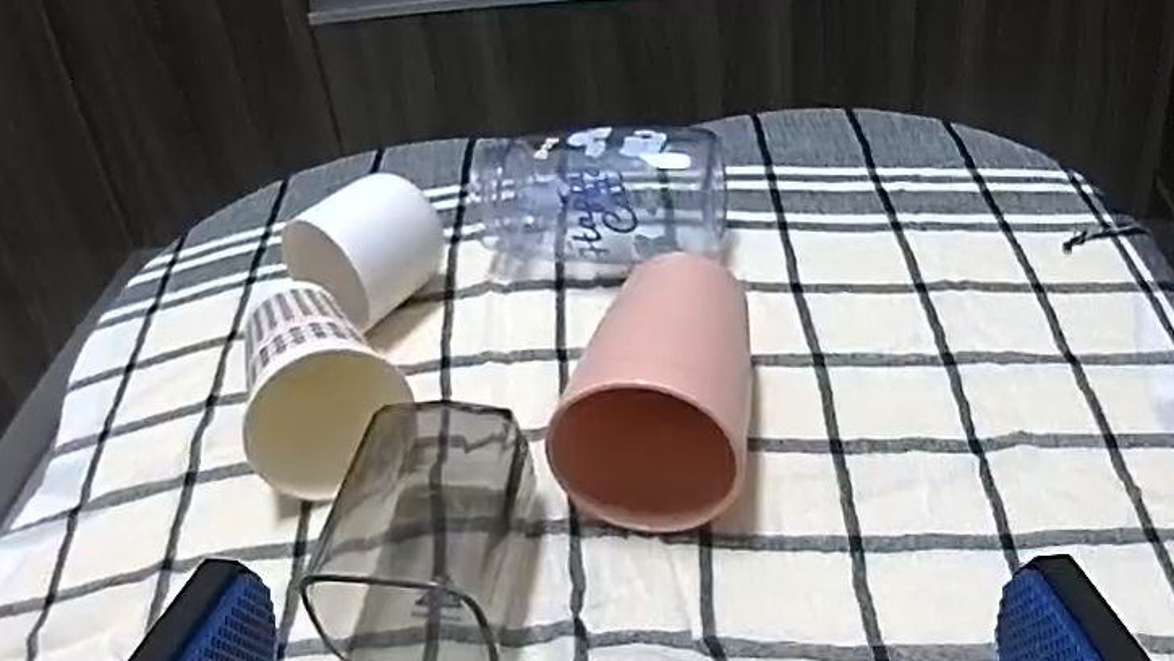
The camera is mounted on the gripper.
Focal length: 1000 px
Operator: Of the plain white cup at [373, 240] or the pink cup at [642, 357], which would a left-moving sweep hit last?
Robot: the plain white cup
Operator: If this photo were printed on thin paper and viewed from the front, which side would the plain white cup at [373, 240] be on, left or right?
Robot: left
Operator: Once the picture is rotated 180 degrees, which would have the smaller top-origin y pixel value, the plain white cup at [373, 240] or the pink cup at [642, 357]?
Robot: the pink cup
